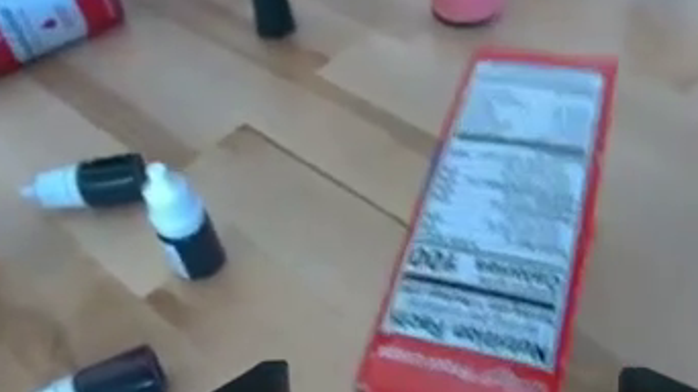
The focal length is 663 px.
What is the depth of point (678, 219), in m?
0.247
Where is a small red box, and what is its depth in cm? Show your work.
Position in the image: (482, 270)
Edges: (395, 275), (577, 311)
Span in the image = √((577 − 395)² + (311 − 275)²) = 186 px
Physical span ≈ 4.0 cm
Depth = focal length × physical span / span in the image = 663 × 4.0 / 186 = 14.3 cm
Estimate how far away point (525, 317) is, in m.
0.139
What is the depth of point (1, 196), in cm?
27.8
